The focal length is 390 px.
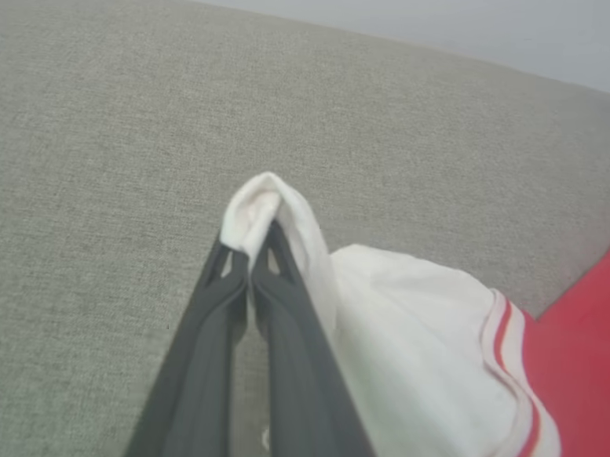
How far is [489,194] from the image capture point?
0.885 feet

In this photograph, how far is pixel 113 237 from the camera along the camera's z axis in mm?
182

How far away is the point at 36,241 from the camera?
17.1 centimetres

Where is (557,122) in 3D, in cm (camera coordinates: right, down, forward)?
(23.1, -9.8, 36.7)

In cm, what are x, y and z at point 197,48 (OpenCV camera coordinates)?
(-9.0, -15.1, 30.7)

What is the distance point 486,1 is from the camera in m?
0.58

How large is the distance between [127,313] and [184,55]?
220 millimetres

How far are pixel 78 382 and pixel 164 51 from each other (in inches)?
9.93

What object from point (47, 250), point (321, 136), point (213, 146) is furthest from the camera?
point (321, 136)

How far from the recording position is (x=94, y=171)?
201 mm

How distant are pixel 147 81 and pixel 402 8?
48.1 cm

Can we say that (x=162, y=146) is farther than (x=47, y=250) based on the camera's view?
Yes

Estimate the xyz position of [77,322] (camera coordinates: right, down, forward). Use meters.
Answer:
(-0.096, 0.040, 0.157)

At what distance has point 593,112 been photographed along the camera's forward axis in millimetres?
406

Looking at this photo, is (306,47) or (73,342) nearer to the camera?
(73,342)

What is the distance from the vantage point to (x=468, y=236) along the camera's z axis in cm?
24.1

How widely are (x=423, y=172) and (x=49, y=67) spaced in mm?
272

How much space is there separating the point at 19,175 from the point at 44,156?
0.02m

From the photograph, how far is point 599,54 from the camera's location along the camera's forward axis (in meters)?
0.65

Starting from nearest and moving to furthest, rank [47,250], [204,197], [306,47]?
[47,250]
[204,197]
[306,47]

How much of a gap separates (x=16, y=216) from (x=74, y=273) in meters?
0.04

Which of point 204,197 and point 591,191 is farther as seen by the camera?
point 591,191

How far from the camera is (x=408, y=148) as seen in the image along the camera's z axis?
11.00 inches
